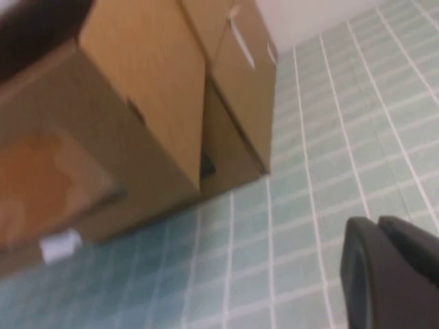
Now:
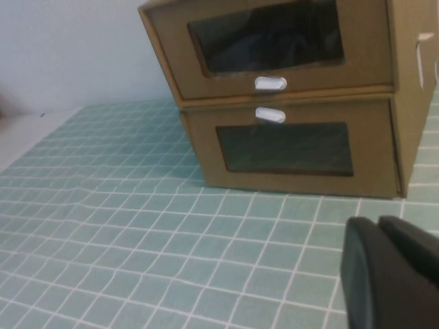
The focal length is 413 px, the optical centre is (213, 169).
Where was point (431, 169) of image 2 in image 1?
[285, 142]
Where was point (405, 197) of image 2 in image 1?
[269, 172]
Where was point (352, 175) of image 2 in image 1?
[214, 169]
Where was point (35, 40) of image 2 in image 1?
out of view
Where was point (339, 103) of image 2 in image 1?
hidden
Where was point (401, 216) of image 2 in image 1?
[268, 190]
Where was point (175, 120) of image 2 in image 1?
hidden
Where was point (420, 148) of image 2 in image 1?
[274, 129]
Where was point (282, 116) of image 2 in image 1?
hidden
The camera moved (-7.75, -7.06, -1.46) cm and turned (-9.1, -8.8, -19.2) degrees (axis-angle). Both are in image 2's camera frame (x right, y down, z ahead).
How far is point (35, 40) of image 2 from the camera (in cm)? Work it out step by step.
Match in image 1: out of view, so can't triangulate
Estimated depth ≈ 114.6 cm
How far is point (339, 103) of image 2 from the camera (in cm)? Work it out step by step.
Match in image 1: hidden, so can't triangulate
Estimated depth ≈ 45.5 cm
